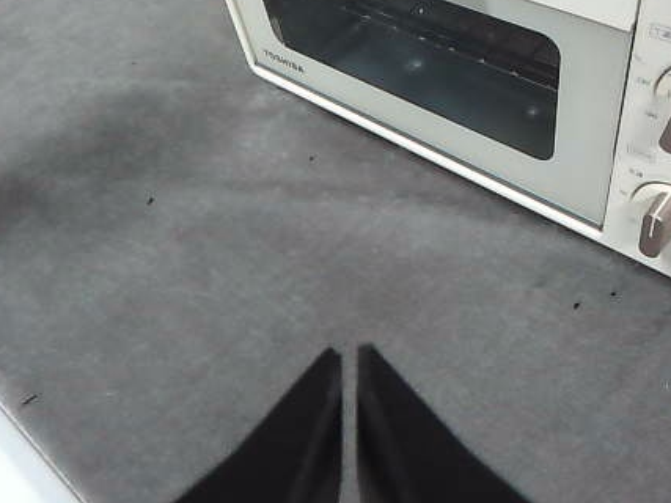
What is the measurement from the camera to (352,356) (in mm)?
420

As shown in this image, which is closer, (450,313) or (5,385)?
(450,313)

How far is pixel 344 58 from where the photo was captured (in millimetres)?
463

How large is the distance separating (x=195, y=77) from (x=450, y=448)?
1.810 ft

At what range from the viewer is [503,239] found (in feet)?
1.459

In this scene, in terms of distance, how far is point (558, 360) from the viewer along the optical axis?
39.4 centimetres

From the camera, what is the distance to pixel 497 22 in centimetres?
33.3

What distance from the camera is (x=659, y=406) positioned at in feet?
1.215

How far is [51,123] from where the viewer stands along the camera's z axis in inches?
23.40

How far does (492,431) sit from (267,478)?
319 mm

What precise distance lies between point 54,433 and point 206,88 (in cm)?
29.3

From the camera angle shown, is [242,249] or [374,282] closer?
[374,282]

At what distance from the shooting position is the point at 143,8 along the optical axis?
26.29 inches

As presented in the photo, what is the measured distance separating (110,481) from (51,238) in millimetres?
196

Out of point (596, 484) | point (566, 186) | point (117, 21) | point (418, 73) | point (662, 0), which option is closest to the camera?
point (662, 0)

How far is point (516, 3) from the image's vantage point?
1.031 ft

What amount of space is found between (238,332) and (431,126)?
179 millimetres

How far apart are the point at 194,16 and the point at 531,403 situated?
1.517 ft

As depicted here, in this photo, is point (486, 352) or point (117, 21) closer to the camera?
point (486, 352)

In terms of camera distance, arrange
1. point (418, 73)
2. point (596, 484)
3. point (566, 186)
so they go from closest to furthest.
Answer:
1. point (596, 484)
2. point (566, 186)
3. point (418, 73)

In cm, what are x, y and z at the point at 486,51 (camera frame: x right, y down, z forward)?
(7.7, -10.2, 35.5)

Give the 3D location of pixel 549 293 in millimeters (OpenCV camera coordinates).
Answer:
(126, 24, 418)

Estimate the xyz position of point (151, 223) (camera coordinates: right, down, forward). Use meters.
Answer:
(-0.131, -0.020, 0.509)
